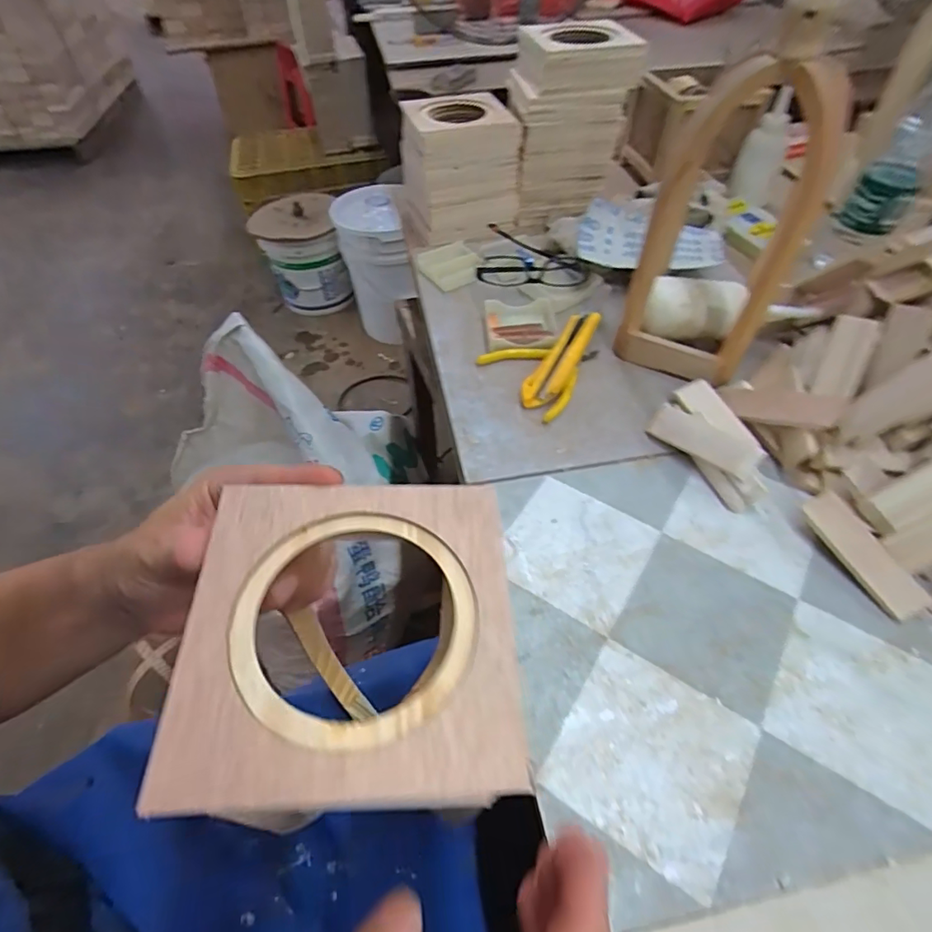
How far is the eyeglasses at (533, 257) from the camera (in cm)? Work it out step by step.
Opposite edges: (489, 228), (591, 271)
Real size across the line of sight ≈ 13.5 cm
Apparent size = √((591 - 489)² + (271 - 228)²) = 111 px
Focal length ≈ 520 px
Distance = focal length × real size / apparent size = 520 × 13.5 / 111 = 63.2 cm
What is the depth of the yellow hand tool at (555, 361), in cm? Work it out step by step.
Opposite edges: (597, 312), (526, 409)
Real size across the line of sight ≈ 12.3 cm
Apparent size = √((597 - 526)² + (409 - 312)²) = 120 px
Distance = focal length × real size / apparent size = 520 × 12.3 / 120 = 53.3 cm
